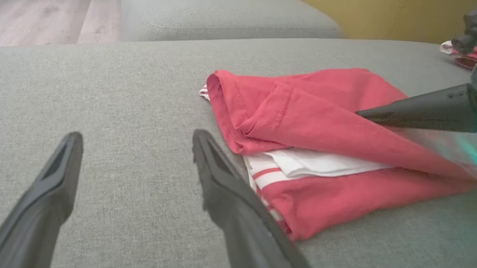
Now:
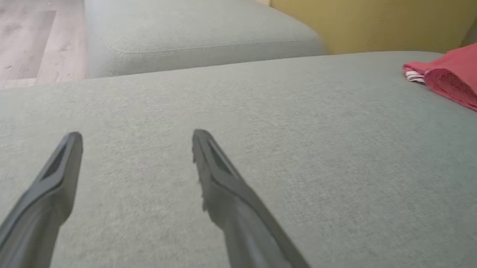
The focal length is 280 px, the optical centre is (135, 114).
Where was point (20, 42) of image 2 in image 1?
[58, 23]
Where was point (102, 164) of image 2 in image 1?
[148, 85]
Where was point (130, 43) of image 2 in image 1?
[166, 20]
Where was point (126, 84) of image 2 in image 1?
[164, 43]
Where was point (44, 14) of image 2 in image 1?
out of view
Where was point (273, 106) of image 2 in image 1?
[281, 62]
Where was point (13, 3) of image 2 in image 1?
out of view
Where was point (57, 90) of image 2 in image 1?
[109, 44]
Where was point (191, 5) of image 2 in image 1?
out of view
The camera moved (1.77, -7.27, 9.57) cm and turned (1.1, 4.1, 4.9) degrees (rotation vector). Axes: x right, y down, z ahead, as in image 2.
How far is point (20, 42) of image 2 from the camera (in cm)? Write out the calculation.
In image 1: (58, 23)
Lens distortion: small
Without the rotation = (58, 23) rotated by (-1.1, -4.1, -4.9) degrees = (29, 35)
Shift in x = 29 - 20 = 9 px, too small to triangulate
Depth ≈ 162.8 cm
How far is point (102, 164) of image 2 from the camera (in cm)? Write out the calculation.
In image 1: (148, 85)
Lens distortion: small
Without the rotation = (148, 85) rotated by (-1.1, -4.1, -4.9) degrees = (126, 90)
Shift in y = 90 - 164 = -74 px
Pixels from centre = 90 - 114 = -24 px
Depth = (focal length * move down - pixels from centre * move ahead) / shift = (280 * (-7.27) - (-24) * 9.57) / (-74) = (-2035.6 - (-229.68)) / (-74) = -1805.92 / (-74) = 24.4 cm
